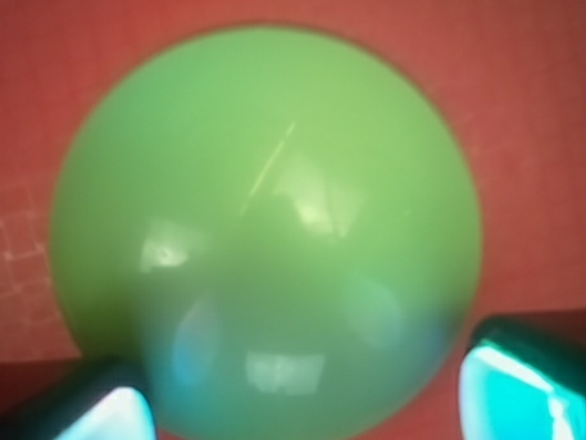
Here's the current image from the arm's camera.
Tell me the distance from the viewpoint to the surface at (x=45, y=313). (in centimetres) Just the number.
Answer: 9.9
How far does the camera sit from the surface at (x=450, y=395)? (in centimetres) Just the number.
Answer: 10.3
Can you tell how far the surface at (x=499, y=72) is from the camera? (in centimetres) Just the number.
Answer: 10.1
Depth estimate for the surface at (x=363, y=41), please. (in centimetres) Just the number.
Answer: 10.0
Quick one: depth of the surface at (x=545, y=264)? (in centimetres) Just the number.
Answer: 10.3
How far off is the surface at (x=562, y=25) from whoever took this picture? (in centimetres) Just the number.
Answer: 10.1
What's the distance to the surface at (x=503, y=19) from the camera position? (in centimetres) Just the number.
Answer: 10.0
